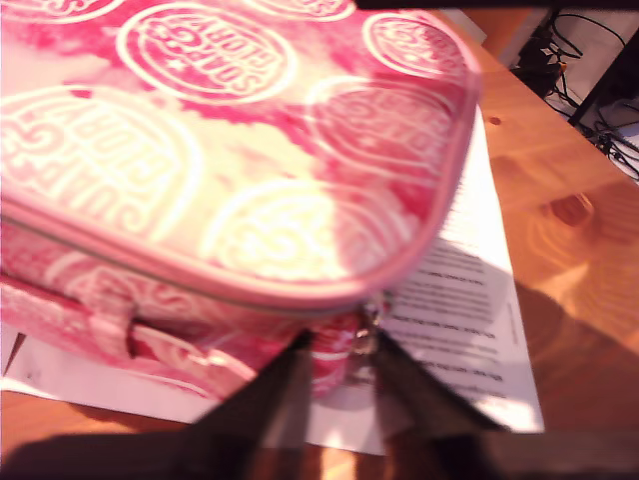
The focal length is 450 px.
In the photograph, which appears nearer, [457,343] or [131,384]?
[131,384]

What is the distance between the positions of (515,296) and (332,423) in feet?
0.405

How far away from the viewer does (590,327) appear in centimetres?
23.7

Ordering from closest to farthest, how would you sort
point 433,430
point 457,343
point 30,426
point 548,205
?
point 433,430 < point 30,426 < point 457,343 < point 548,205

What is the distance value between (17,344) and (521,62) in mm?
1140

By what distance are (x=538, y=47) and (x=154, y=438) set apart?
4.012 feet

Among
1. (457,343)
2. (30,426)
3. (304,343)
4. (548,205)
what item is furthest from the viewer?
(548,205)

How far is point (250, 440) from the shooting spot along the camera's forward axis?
0.074 m

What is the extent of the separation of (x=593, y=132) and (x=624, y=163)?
0.099 meters

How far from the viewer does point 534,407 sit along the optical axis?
200 millimetres

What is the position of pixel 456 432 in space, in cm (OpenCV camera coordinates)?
(2.2, 3.2, 7.8)

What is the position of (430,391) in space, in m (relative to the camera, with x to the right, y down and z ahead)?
(0.021, 0.030, 0.093)

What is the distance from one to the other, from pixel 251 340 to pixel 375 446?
85 millimetres

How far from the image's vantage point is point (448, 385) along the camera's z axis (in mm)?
197

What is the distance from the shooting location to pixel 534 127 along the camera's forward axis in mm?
358

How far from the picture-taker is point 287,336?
12.8 centimetres

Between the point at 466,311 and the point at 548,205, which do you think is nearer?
the point at 466,311

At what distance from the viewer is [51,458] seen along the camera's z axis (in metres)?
0.055

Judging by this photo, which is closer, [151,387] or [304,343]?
[304,343]

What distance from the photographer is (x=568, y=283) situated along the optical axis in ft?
0.834

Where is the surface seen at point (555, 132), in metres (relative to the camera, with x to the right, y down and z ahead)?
(0.181, -0.089, 0.359)

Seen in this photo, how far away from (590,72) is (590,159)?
868 millimetres

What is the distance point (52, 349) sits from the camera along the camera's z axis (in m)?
0.169
